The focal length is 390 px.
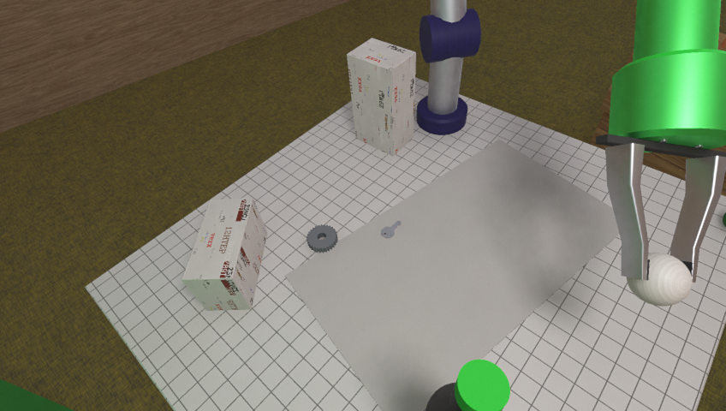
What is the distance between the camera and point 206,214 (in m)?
0.54

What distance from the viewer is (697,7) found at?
0.906 ft

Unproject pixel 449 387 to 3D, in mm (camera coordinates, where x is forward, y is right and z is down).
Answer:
(297, 66, 137)

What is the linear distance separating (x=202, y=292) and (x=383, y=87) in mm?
393

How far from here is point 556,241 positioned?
56.2 cm

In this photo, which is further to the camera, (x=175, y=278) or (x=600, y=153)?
(x=600, y=153)

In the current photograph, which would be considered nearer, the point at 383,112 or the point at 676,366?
the point at 676,366

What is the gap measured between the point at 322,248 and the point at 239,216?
12.5 cm

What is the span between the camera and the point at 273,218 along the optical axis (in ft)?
2.07

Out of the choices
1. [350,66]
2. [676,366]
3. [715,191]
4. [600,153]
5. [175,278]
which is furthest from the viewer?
[600,153]

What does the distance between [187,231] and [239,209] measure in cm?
14.6

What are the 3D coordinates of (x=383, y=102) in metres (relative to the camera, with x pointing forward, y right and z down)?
(0.635, 0.032, -0.167)

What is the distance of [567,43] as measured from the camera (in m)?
2.33

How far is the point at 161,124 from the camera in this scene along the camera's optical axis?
6.816ft

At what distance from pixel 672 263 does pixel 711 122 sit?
0.10 metres

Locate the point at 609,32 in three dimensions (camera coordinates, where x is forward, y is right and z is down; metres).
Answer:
(2.372, 1.484, -1.040)

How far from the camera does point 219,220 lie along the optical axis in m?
0.53

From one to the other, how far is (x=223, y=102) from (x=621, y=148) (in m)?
2.18

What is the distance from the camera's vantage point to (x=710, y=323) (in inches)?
18.63

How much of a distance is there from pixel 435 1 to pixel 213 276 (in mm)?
507

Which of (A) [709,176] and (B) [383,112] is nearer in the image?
(A) [709,176]

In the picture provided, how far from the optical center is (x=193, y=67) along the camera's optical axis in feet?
8.07

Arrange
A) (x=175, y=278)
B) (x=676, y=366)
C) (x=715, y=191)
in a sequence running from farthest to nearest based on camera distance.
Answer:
(x=175, y=278) → (x=676, y=366) → (x=715, y=191)
